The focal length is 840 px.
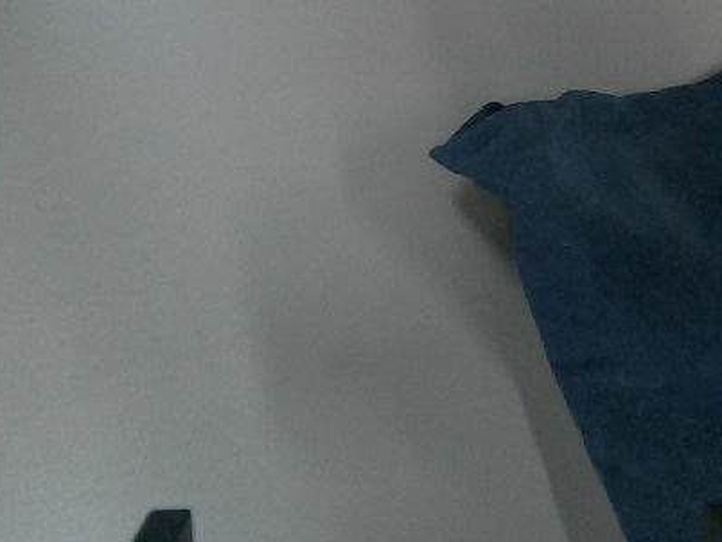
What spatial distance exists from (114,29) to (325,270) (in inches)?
5.08

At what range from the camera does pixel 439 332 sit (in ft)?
0.96

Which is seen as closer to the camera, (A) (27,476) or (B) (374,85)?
(A) (27,476)

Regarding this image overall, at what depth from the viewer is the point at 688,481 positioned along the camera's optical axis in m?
0.28

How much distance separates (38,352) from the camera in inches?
11.25

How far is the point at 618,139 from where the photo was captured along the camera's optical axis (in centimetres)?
31.0

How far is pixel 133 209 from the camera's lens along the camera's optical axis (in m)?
0.30

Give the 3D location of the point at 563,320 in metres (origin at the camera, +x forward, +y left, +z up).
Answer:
(0.289, -0.070, -0.017)

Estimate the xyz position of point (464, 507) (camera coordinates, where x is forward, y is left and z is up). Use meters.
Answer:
(0.274, -0.033, -0.076)

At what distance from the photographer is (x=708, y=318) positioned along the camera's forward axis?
289mm

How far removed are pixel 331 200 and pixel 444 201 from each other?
4.2 cm

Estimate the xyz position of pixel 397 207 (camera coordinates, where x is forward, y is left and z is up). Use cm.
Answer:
(30.6, -1.4, 2.3)

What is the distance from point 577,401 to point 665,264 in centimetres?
5.7

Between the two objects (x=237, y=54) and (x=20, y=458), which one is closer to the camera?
(x=20, y=458)

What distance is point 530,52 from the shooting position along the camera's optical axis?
32.8cm

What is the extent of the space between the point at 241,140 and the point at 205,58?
0.04m

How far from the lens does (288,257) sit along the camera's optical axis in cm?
29.8

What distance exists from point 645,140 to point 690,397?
0.10 meters

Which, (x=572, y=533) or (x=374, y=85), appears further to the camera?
(x=374, y=85)

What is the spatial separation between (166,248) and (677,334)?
18.1 centimetres

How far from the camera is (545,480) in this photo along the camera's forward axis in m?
0.28
